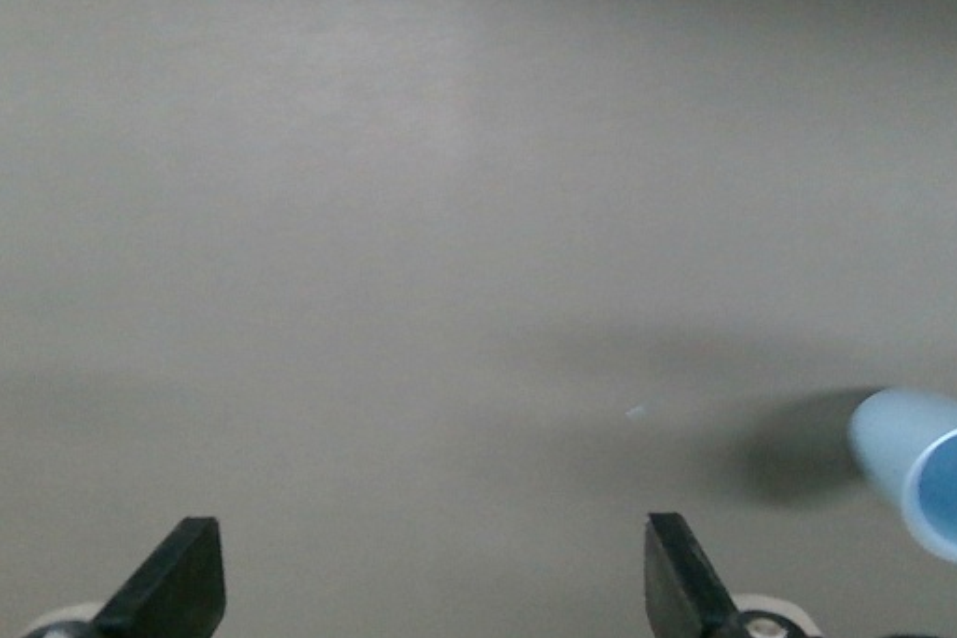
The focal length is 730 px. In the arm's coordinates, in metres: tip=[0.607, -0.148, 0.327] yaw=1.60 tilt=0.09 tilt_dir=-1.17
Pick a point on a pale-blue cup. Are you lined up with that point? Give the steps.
Pale-blue cup: at (909, 448)
Where the gripper would land: (506, 319)
Error right in the picture ≈ 0.236 m
Error up in the picture ≈ -0.066 m
Picture right, in the arm's axes = (cos(yaw), sin(yaw)) = (cos(1.60), sin(1.60)) = (-0.029, 1.000)
Picture up, in the arm's axes = (-sin(yaw), cos(yaw)) = (-1.000, -0.029)
Move = error right * picture right + error up * picture up = 0.236 * (-0.029, 1.000) + (-0.066) * (-1.000, -0.029) = (0.059, 0.238) m
Goal = tip + move = (0.607, -0.148) + (0.059, 0.238) = (0.666, 0.090) m
Length of the move = sqrt(0.059^2 + 0.238^2) = 0.245 m
Lined up (within 0.02 m)? 0.245 >= 0.02, so no
